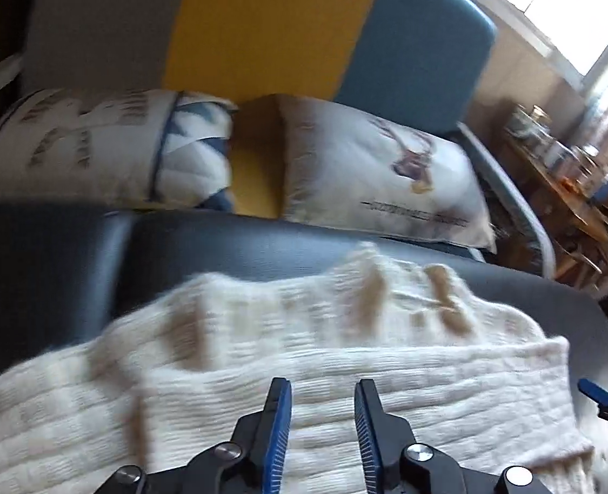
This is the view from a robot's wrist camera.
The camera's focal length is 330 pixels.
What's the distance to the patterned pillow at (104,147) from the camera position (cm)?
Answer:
42.3cm.
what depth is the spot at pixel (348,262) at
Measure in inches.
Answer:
10.2in.
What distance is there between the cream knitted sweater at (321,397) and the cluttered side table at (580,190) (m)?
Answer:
1.550m.
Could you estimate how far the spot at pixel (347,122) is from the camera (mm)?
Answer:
638mm.
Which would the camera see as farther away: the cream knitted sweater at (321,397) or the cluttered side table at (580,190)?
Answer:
The cluttered side table.
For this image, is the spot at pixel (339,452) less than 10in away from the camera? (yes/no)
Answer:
Yes.
